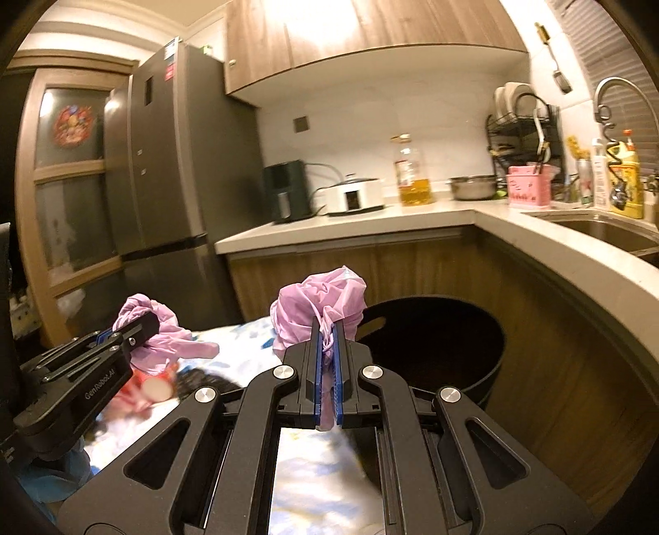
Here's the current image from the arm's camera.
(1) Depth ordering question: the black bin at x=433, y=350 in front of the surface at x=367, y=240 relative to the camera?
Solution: yes
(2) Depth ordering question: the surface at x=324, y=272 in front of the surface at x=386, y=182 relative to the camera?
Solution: yes
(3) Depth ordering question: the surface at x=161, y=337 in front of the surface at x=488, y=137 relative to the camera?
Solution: yes
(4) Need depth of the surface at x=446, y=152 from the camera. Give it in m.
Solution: roughly 1.127 metres
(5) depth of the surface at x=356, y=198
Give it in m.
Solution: roughly 1.015 metres
